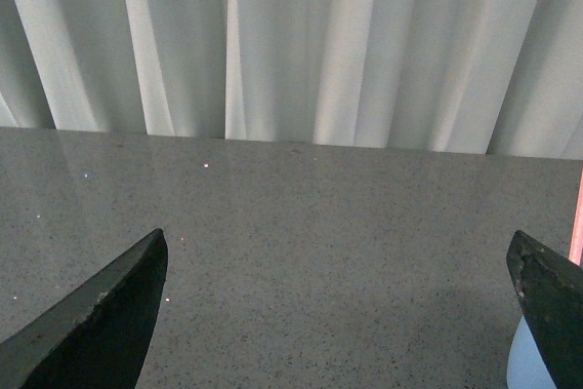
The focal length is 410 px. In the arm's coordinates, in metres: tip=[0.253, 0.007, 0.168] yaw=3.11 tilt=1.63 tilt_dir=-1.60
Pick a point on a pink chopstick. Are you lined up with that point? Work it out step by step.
Pink chopstick: pixel (579, 220)
Spot straight below the gripper: below the picture
Error right in the picture ~ 0.206 m
Error up in the picture ~ 0.167 m
Picture right, in the arm's axes = (cos(yaw), sin(yaw)) = (cos(3.11), sin(3.11)) = (-1.000, 0.032)
Picture up, in the arm's axes = (-sin(yaw), cos(yaw)) = (-0.032, -1.000)
Move = error right * picture right + error up * picture up = 0.206 * (-1.000, 0.032) + 0.167 * (-0.032, -1.000) = (-0.211, -0.160) m
Goal = tip + move = (0.253, 0.007) + (-0.211, -0.160) = (0.042, -0.153) m
Distance to move = sqrt((-0.211)**2 + (-0.160)**2) = 0.265 m
Lined up (within 0.02 m)? 0.265 >= 0.02, so no
